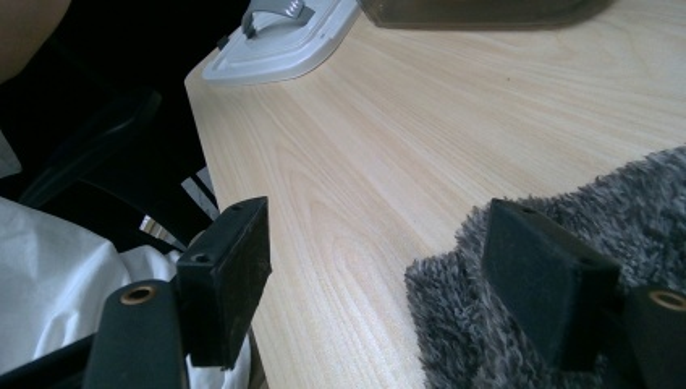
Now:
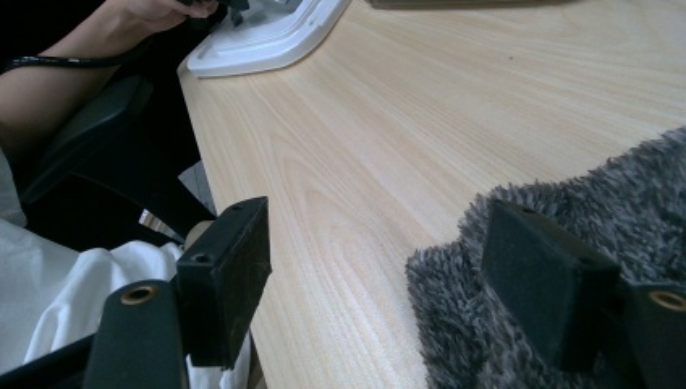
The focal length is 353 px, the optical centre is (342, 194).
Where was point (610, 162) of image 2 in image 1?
[598, 180]
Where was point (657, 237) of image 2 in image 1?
[640, 252]
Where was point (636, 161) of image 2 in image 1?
[622, 180]
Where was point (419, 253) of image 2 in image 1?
[418, 263]
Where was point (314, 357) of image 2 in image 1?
[316, 363]
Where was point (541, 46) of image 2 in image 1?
[536, 68]
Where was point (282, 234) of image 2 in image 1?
[286, 243]
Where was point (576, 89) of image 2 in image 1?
[569, 110]
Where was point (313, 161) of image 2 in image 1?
[317, 173]
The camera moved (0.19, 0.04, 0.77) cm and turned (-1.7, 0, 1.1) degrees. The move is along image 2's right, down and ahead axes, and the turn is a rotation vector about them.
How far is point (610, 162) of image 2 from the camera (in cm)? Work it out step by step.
Match in image 1: (598, 180)
Lens distortion: small
With the camera's turn undone = (598, 180) rotated by (1.7, 0, -1.1) degrees = (598, 165)
Disparity in x = 598 - 610 = -12 px
Pixels from centre = 598 - 342 = 256 px
Depth = (focal length · move right - pixels from centre · move ahead) / disparity = (353 · 0.19 - 256 · 0.77) / (-12) = (67.07 - 197.12) / (-12) = -130.05 / (-12) = 10.8 cm
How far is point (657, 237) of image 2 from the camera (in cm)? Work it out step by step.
Match in image 1: (640, 252)
Lens distortion: small
With the camera's turn undone = (640, 252) rotated by (1.7, 0, -1.1) degrees = (640, 236)
Disparity in x = 640 - 657 = -17 px
Pixels from centre = 640 - 342 = 298 px
Depth = (focal length · move right - pixels from centre · move ahead) / disparity = (353 · 0.19 - 298 · 0.77) / (-17) = (67.07 - 229.46) / (-17) = -162.39 / (-17) = 9.6 cm
